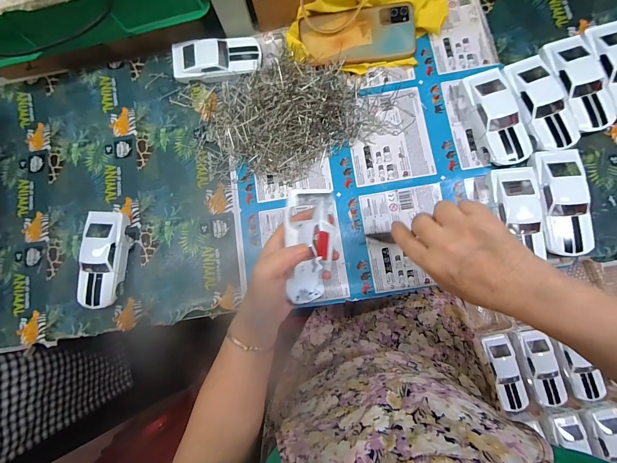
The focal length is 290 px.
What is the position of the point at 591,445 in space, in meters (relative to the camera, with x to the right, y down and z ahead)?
(0.482, 0.363, 0.495)

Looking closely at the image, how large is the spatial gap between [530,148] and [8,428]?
83.0 centimetres

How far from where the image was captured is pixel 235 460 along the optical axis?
30.0cm

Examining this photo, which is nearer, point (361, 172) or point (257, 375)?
point (257, 375)

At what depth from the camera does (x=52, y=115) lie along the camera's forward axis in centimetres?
46.7

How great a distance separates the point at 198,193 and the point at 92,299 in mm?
202

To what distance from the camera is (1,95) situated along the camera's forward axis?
47.3cm

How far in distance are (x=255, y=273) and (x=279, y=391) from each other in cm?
25.5

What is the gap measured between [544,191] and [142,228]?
1.759 feet

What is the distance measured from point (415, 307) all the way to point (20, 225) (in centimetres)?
62.8

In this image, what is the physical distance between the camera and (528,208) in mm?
380

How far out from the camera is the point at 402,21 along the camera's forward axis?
1.361 feet

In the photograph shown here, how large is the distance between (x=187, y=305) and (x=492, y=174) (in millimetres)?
437

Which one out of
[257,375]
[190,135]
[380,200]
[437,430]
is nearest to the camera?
[437,430]

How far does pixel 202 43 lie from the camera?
41.9cm

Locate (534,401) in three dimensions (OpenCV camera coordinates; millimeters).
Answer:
(402, 301, 516)

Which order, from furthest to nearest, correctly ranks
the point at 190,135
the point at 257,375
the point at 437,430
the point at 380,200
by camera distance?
1. the point at 190,135
2. the point at 380,200
3. the point at 257,375
4. the point at 437,430

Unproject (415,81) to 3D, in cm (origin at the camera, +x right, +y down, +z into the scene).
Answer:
(15.4, -21.7, 42.1)

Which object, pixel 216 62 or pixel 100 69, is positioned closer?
pixel 216 62

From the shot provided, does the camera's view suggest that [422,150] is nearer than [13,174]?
Yes

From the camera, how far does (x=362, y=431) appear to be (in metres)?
0.260

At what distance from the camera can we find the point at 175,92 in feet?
1.484

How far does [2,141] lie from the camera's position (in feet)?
1.541
